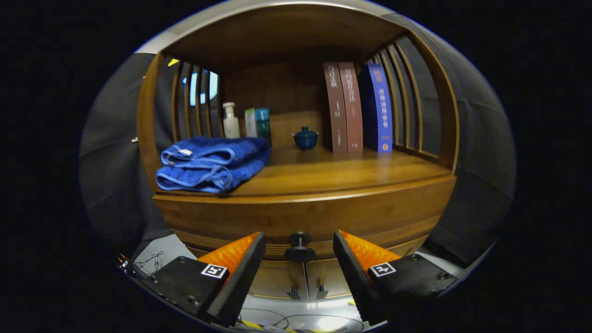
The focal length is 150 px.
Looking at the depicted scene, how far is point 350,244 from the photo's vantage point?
10.8 centimetres

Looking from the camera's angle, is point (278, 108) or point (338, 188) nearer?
point (338, 188)

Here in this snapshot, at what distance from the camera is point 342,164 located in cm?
25.9

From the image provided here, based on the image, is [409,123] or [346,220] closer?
[346,220]

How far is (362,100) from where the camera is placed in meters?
0.34

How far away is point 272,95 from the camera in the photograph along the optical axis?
44.6 centimetres

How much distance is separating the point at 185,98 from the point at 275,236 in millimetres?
424

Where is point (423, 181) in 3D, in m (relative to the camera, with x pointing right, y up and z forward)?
(0.177, -0.014, 0.161)

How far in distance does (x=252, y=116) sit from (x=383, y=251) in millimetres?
430

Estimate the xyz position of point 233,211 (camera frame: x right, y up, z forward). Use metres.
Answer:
(-0.080, -0.054, 0.166)

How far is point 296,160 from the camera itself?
309 mm

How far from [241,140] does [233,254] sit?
0.22m

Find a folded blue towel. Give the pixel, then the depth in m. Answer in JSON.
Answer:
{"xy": [211, 164], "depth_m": 0.182}

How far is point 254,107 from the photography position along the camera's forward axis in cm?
46.4

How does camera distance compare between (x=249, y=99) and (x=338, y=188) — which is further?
(x=249, y=99)

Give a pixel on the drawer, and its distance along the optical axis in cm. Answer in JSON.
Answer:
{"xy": [305, 217], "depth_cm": 16.6}

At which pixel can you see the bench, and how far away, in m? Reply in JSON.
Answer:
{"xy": [351, 173], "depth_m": 0.212}

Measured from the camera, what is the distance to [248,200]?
167mm

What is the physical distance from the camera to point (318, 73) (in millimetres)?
411

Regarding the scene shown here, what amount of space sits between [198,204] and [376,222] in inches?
9.27
